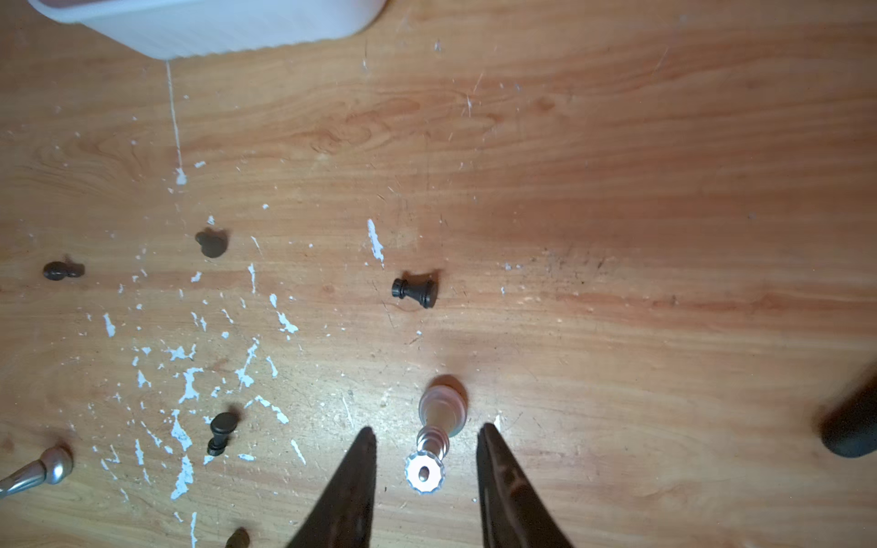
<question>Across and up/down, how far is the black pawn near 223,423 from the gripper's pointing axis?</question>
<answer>6.1 in to the left, 4.5 in down</answer>
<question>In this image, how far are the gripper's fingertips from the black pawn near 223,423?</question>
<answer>Roughly 8.5 in</answer>
